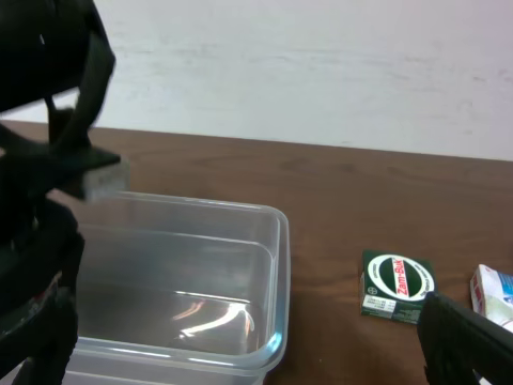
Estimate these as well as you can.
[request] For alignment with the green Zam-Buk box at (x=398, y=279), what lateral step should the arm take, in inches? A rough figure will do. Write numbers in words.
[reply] Right by five inches.
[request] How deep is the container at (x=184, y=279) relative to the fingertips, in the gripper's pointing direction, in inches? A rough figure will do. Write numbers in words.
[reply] Seven inches.
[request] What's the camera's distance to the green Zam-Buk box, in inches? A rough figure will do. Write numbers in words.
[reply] Twelve inches.
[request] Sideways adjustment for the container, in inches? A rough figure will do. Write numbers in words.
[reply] Left by two inches.
